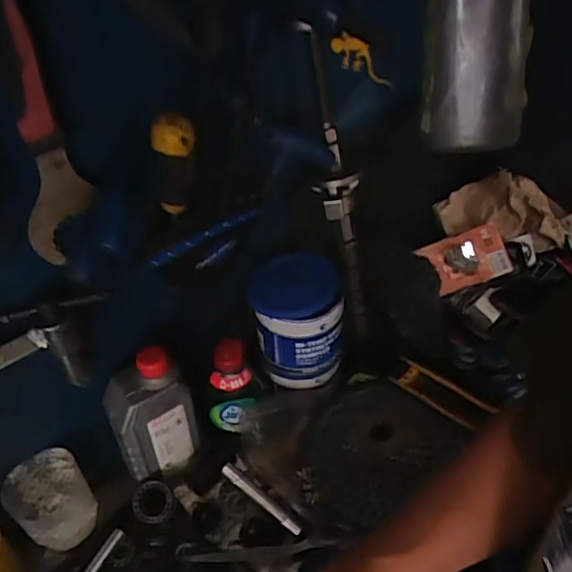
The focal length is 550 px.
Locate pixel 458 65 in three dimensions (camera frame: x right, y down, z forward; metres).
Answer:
(0.101, -0.129, 0.321)

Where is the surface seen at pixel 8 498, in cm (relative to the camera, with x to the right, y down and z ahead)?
(-27.2, 20.8, 53.8)

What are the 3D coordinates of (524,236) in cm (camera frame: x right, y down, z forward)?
(33.1, -6.9, 76.4)

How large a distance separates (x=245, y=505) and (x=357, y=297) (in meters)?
0.269

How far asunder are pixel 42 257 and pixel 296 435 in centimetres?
35.1

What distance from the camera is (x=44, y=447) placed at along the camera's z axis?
1.831 ft

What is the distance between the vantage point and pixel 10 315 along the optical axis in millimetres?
457

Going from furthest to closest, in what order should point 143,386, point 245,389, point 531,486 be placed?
point 245,389
point 143,386
point 531,486

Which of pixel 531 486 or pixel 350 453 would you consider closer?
pixel 531 486

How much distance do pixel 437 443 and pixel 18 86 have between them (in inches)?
19.62

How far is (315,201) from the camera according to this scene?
587mm

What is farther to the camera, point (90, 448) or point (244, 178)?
point (90, 448)

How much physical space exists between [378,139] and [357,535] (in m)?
0.441

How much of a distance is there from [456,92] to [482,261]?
0.459m

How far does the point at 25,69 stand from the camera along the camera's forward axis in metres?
0.385

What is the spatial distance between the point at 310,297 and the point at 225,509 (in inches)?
9.87

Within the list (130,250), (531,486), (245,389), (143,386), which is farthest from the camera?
(245,389)

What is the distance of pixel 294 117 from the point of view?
69.8cm

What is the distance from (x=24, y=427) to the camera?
541 millimetres

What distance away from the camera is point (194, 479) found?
2.055 feet

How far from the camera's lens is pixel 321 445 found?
2.027 ft

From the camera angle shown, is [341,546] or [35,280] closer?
[35,280]

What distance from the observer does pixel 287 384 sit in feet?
2.110
